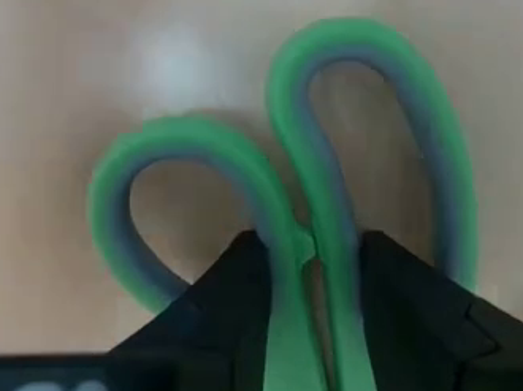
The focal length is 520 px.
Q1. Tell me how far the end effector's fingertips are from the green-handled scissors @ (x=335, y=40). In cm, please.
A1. 4.5

